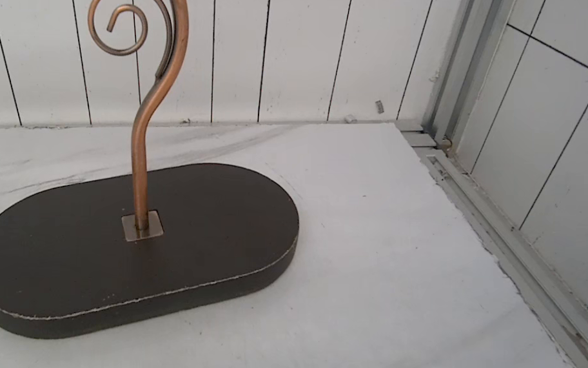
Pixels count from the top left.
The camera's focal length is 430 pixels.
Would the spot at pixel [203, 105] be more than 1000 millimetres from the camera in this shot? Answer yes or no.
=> No
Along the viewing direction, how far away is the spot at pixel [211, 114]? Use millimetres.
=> ~456 millimetres
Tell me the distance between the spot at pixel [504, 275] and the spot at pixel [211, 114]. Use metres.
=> ~0.29 metres
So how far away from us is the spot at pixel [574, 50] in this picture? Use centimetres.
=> ~39 centimetres
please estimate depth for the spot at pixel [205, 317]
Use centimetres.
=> ~25 centimetres
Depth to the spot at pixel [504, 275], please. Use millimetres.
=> ~326 millimetres
